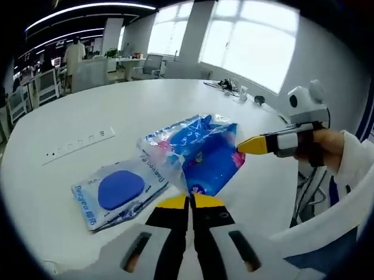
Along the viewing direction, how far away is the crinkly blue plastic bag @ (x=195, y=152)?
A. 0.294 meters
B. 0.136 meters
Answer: B
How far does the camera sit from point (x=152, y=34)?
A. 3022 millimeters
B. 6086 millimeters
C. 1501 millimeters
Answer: A
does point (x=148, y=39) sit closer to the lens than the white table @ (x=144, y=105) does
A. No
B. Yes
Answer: A
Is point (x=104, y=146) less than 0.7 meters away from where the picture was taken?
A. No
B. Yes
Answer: B
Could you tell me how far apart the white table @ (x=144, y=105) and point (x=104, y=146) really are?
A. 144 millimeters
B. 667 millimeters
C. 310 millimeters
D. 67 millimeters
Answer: C
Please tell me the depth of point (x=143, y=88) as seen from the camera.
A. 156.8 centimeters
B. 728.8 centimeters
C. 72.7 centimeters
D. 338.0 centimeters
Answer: C
